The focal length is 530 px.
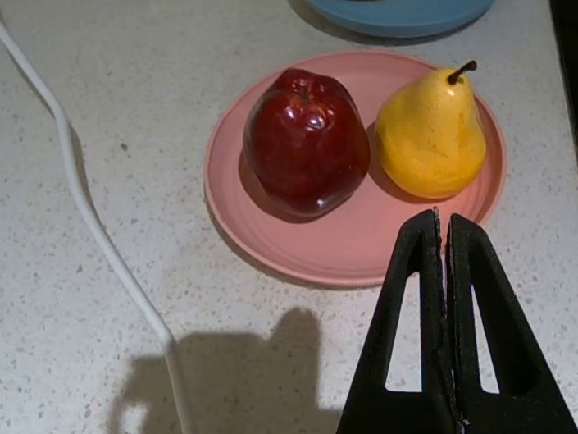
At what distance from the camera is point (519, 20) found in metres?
0.450

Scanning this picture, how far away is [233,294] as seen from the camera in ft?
1.132

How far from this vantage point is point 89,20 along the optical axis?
1.697 feet

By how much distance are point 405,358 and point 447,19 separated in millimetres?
285

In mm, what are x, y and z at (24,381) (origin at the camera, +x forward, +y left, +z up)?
(335, 152, -97)

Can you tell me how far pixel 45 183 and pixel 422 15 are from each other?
326mm

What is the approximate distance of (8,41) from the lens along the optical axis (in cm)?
50.6

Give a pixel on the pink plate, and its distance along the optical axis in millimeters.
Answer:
(342, 244), 345 millimeters

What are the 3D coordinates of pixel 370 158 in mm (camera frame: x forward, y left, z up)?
(370, -57, 40)

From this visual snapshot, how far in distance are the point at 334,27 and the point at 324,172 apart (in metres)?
0.217

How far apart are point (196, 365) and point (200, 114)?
20.2 cm

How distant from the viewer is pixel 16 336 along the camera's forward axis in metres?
0.353

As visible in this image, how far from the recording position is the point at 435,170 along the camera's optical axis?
0.316 m

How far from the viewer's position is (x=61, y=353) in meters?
0.342

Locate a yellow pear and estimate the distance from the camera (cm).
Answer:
(431,133), 30.1 cm

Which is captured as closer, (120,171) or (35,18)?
(120,171)

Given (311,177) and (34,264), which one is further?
(34,264)

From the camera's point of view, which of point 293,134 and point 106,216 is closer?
point 293,134

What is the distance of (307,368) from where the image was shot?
308 mm

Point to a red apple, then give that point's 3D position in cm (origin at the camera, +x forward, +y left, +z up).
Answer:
[306, 142], at (30.0, -1.1, 4.1)
